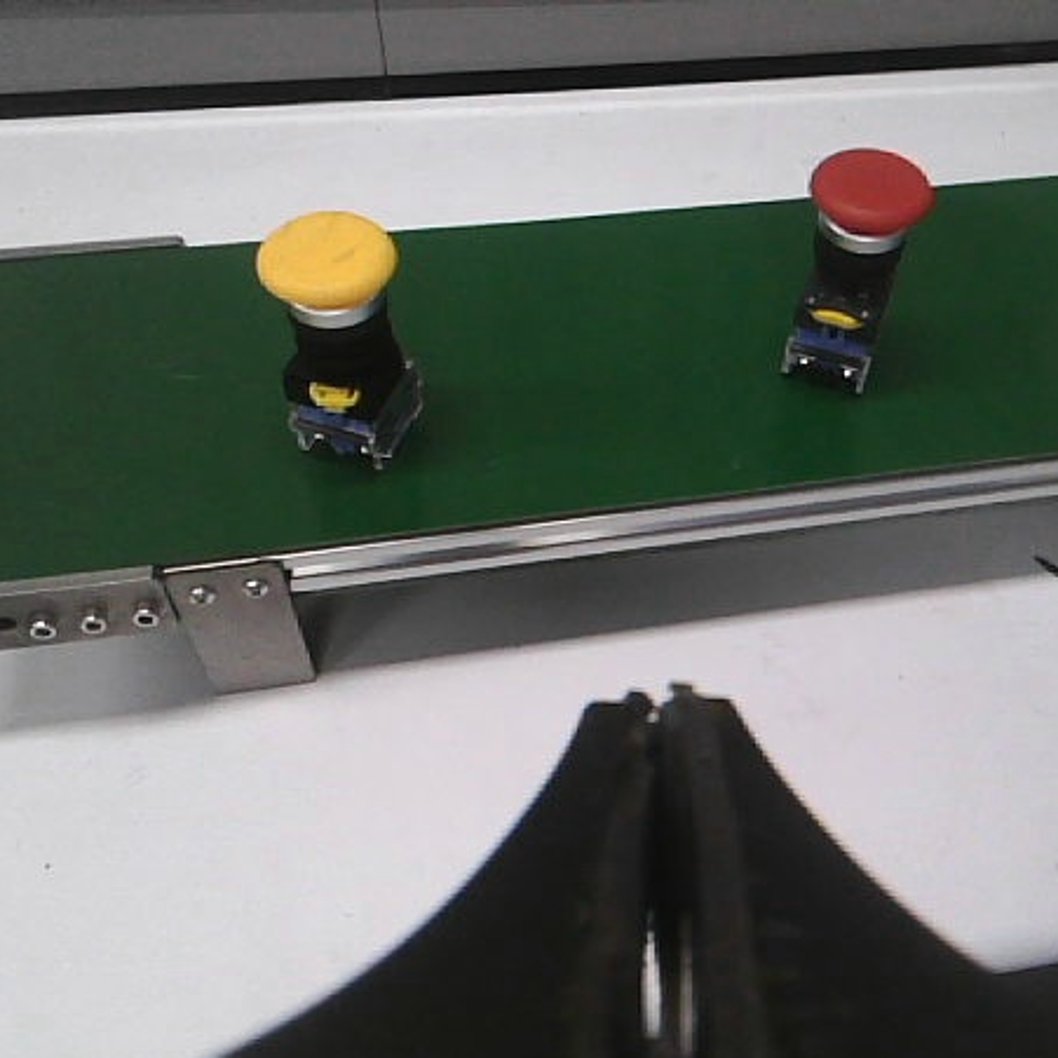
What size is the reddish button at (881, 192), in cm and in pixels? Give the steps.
Real span ~ 3.6 cm
Opposite edges: (812, 192), (932, 192)
Apparent span = 932 - 812 = 120 px
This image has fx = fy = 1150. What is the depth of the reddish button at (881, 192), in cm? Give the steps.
Distance from the camera = focal length * real span / apparent span = 1150 * 3.6 / 120 = 34.5 cm
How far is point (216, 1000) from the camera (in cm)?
33.4
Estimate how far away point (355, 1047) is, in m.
0.061
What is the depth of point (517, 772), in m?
0.382
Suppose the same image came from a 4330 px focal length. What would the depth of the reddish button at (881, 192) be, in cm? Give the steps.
Distance from the camera = focal length * real span / apparent span = 4330 * 3.6 / 120 = 129.9 cm
